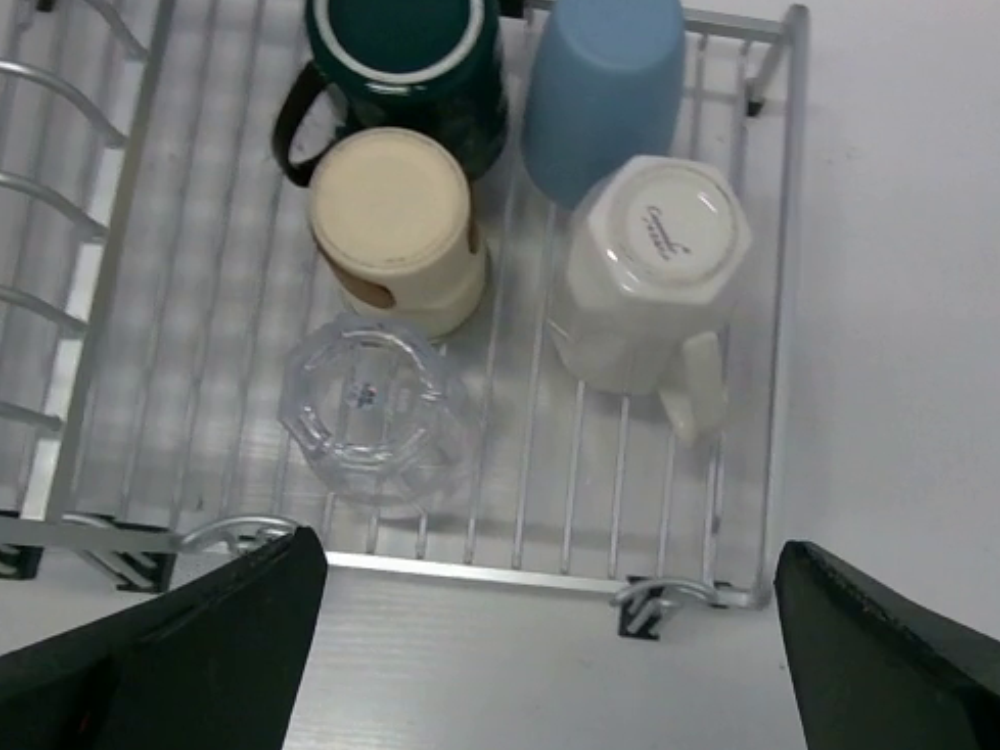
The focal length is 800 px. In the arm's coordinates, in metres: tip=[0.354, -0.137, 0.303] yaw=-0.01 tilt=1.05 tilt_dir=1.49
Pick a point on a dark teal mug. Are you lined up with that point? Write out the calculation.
Dark teal mug: pixel (403, 33)
Going straight down, the gripper lands at: (508, 574)
Gap right in the picture ≈ -0.053 m
Gap up in the picture ≈ 0.220 m
Picture right, in the arm's axes = (cos(yaw), sin(yaw)) = (cos(-0.01), sin(-0.01)) = (1.000, -0.010)
Picture up, in the arm's axes = (-sin(yaw), cos(yaw)) = (0.010, 1.000)
Move = gap right · picture right + gap up · picture up = -0.053 · (1.000, -0.010) + 0.220 · (0.010, 1.000) = (-0.051, 0.221) m
Goal = tip + move = (0.354, -0.137) + (-0.051, 0.221) = (0.303, 0.084) m
Distance to move = √((-0.051)² + 0.221²) = 0.227 m
Lined up (within 0.02 m)? 0.227 ≥ 0.02, so no
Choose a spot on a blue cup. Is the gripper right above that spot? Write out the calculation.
Blue cup: pixel (608, 70)
Going straight down, the gripper lands at: (508, 574)
Gap right in the picture ≈ 0.030 m
Gap up in the picture ≈ 0.197 m
Picture right, in the arm's axes = (cos(yaw), sin(yaw)) = (cos(-0.01), sin(-0.01)) = (1.000, -0.010)
Picture up, in the arm's axes = (-sin(yaw), cos(yaw)) = (0.010, 1.000)
Move = gap right · picture right + gap up · picture up = 0.030 · (1.000, -0.010) + 0.197 · (0.010, 1.000) = (0.032, 0.197) m
Goal = tip + move = (0.354, -0.137) + (0.032, 0.197) = (0.386, 0.060) m
Distance to move = √(0.032² + 0.197²) = 0.200 m
Lined up (within 0.02 m)? 0.200 ≥ 0.02, so no
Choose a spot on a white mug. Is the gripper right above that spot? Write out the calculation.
White mug: pixel (661, 238)
Going straight down, the gripper lands at: (508, 574)
Gap right in the picture ≈ 0.050 m
Gap up in the picture ≈ 0.124 m
Picture right, in the arm's axes = (cos(yaw), sin(yaw)) = (cos(-0.01), sin(-0.01)) = (1.000, -0.010)
Picture up, in the arm's axes = (-sin(yaw), cos(yaw)) = (0.010, 1.000)
Move = gap right · picture right + gap up · picture up = 0.050 · (1.000, -0.010) + 0.124 · (0.010, 1.000) = (0.051, 0.123) m
Goal = tip + move = (0.354, -0.137) + (0.051, 0.123) = (0.405, -0.014) m
Distance to move = √(0.051² + 0.123²) = 0.133 m
Lined up (within 0.02 m)? 0.133 ≥ 0.02, so no
